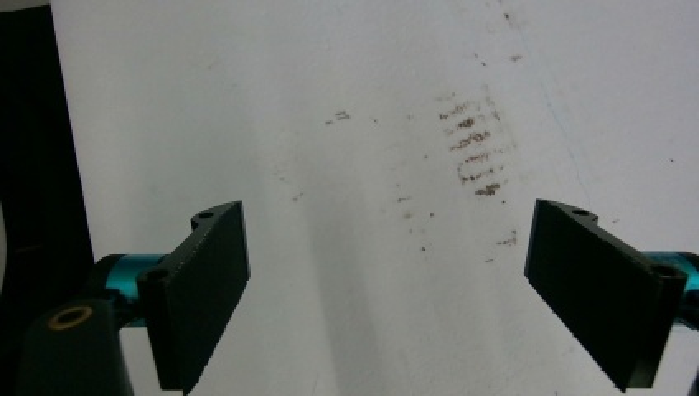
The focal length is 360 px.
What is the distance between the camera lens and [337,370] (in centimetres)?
20.4

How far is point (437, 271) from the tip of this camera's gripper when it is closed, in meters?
0.119

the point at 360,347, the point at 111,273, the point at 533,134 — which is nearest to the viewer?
the point at 111,273

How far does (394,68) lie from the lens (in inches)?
9.29

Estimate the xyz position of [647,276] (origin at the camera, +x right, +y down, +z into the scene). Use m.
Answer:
(0.054, 0.014, 0.065)

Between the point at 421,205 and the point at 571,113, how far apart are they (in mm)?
122

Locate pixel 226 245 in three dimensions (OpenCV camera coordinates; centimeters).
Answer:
(-3.1, 1.2, 9.1)

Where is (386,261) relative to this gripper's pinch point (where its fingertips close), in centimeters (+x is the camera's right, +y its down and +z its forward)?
(1.4, 3.2, 10.3)

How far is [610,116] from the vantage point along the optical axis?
23.9 cm

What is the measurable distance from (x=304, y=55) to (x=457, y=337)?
0.200m

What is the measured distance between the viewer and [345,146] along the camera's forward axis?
0.225 meters

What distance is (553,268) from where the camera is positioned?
0.091 meters

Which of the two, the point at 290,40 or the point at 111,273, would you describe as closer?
the point at 111,273

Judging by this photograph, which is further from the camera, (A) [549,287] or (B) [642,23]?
(B) [642,23]

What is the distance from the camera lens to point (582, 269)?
8.1cm

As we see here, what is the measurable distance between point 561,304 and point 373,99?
0.173 m

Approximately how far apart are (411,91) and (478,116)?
0.047 m

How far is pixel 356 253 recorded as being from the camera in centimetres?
21.5

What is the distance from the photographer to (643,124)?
0.240 metres

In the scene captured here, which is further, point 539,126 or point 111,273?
point 539,126

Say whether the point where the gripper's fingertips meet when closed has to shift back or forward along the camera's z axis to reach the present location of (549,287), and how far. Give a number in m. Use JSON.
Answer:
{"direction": "back", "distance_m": 0.020}

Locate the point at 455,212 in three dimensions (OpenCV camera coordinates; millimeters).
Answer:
(66, 9, 223)

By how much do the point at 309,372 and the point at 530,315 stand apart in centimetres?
13.5

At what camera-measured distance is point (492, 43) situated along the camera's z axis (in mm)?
243

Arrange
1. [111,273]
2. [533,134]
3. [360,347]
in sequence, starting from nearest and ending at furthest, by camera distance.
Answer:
[111,273]
[360,347]
[533,134]

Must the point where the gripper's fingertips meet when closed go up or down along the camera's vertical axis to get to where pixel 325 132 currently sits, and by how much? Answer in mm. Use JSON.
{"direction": "up", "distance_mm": 47}

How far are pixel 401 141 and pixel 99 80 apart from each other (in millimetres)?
194
